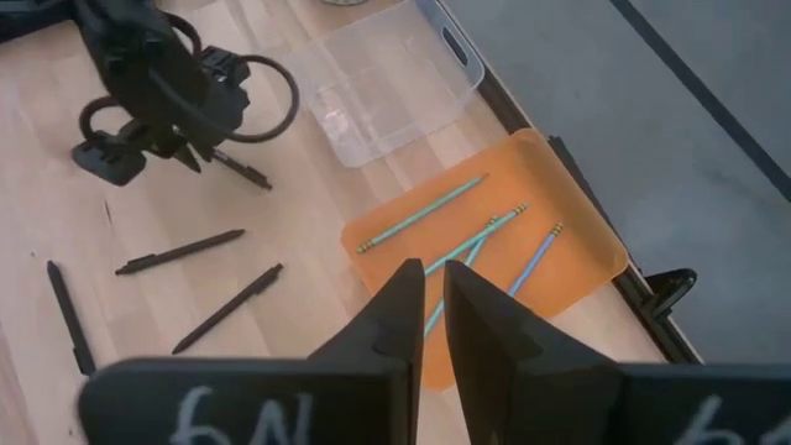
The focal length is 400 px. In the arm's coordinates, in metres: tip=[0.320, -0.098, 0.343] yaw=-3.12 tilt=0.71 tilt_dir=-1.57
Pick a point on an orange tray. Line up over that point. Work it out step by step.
Orange tray: pixel (528, 178)
Spot straight below the gripper: (395, 345)
Error right in the picture ≈ 0.161 m
Error up in the picture ≈ 0.197 m
Picture right, in the arm's axes = (cos(yaw), sin(yaw)) = (cos(-3.12), sin(-3.12)) = (-1.000, -0.022)
Picture up, in the arm's axes = (-sin(yaw), cos(yaw)) = (0.022, -1.000)
Move = error right × picture right + error up × picture up = 0.161 × (-1.000, -0.022) + 0.197 × (0.022, -1.000) = (-0.157, -0.201) m
Goal = tip + move = (0.320, -0.098) + (-0.157, -0.201) = (0.163, -0.299) m
Distance to move = √((-0.157)² + (-0.201)²) = 0.255 m
Already lined up (within 0.02 m)? 0.255 ≥ 0.02, so no
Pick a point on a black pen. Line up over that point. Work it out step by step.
Black pen: pixel (267, 278)
Spot straight below the gripper: (395, 345)
Error right in the picture ≈ -0.146 m
Error up in the picture ≈ 0.070 m
Picture right, in the arm's axes = (cos(yaw), sin(yaw)) = (cos(-3.12), sin(-3.12)) = (-1.000, -0.022)
Picture up, in the arm's axes = (-sin(yaw), cos(yaw)) = (0.022, -1.000)
Move = error right × picture right + error up × picture up = -0.146 × (-1.000, -0.022) + 0.070 × (0.022, -1.000) = (0.148, -0.067) m
Goal = tip + move = (0.320, -0.098) + (0.148, -0.067) = (0.468, -0.165) m
Distance to move = √(0.148² + (-0.067)²) = 0.162 m
Already lined up (within 0.02 m)? 0.162 ≥ 0.02, so no
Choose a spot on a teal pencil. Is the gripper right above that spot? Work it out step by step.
Teal pencil: pixel (375, 241)
Spot straight below the gripper: (395, 345)
Error right in the picture ≈ -0.025 m
Error up in the picture ≈ 0.116 m
Picture right, in the arm's axes = (cos(yaw), sin(yaw)) = (cos(-3.12), sin(-3.12)) = (-1.000, -0.022)
Picture up, in the arm's axes = (-sin(yaw), cos(yaw)) = (0.022, -1.000)
Move = error right × picture right + error up × picture up = -0.025 × (-1.000, -0.022) + 0.116 × (0.022, -1.000) = (0.028, -0.115) m
Goal = tip + move = (0.320, -0.098) + (0.028, -0.115) = (0.348, -0.213) m
Distance to move = √(0.028² + (-0.115)²) = 0.118 m
Lined up (within 0.02 m)? 0.118 ≥ 0.02, so no
